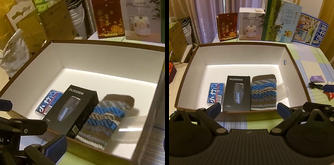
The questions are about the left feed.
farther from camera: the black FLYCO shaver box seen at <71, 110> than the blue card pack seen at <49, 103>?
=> no
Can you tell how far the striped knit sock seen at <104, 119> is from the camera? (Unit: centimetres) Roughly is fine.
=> 30 centimetres
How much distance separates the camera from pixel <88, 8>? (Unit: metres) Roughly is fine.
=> 1.52 metres
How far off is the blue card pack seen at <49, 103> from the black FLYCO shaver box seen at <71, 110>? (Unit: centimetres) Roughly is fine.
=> 8 centimetres
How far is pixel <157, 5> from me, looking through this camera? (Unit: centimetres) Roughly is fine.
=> 41 centimetres
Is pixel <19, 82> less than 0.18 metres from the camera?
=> no
